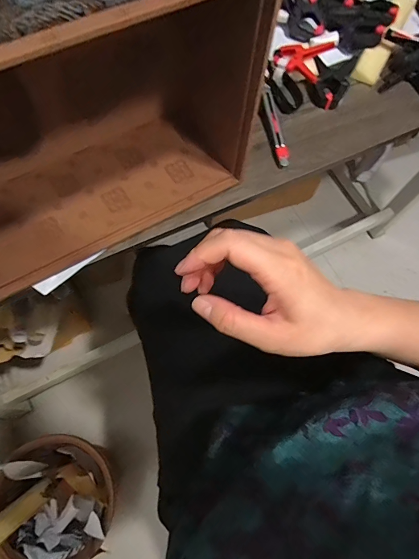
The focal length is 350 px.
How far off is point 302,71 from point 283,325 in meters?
0.461

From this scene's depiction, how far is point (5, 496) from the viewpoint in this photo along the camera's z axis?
742 mm

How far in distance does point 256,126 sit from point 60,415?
3.186ft

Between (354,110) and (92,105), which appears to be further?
(354,110)

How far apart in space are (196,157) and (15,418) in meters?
0.955

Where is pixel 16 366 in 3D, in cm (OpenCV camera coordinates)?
(-55.7, 25.1, 101.3)

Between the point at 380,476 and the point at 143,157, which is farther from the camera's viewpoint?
the point at 143,157

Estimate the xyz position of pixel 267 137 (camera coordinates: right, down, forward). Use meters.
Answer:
(0.085, -0.209, 0.515)

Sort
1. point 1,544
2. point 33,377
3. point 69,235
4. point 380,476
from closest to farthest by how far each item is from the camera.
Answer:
point 380,476 < point 69,235 < point 1,544 < point 33,377

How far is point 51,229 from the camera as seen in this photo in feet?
1.417

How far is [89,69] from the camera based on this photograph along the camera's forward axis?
446 millimetres

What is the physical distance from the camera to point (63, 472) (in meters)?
0.743

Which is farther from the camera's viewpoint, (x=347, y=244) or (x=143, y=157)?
(x=347, y=244)

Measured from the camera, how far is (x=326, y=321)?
24.1cm

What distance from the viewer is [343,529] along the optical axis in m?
0.201

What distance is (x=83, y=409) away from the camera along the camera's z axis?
105.8 cm

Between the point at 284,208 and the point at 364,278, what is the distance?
38.1 cm

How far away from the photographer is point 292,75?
544mm

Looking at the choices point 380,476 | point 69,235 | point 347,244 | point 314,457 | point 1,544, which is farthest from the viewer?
point 347,244

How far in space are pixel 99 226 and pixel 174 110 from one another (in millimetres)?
192

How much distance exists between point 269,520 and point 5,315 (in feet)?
2.180

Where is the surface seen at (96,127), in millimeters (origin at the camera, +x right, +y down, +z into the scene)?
(-155, -208, 481)

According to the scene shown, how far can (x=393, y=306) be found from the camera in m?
0.288
